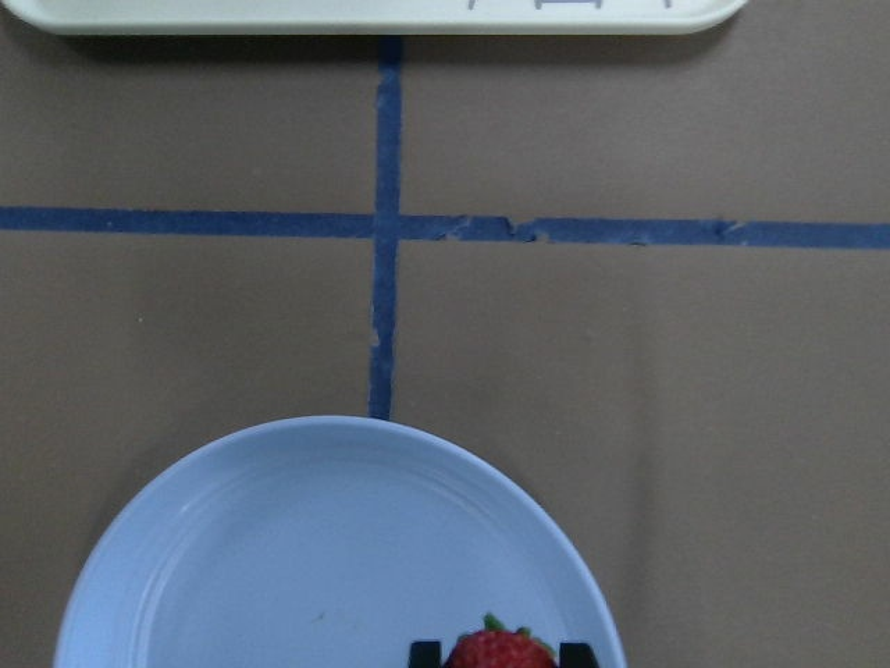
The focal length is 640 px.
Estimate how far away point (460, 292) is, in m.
0.25
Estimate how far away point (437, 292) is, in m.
0.25
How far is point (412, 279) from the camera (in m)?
0.25
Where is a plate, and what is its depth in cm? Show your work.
Position in the image: (333, 557)
Opposite edges: (99, 542), (569, 542)
Size in the image = 569 - 99 = 470 px
Physical size ≈ 16.6 cm
Distance from the camera = focal length * physical size / size in the image = 640 * 16.6 / 470 = 22.6 cm
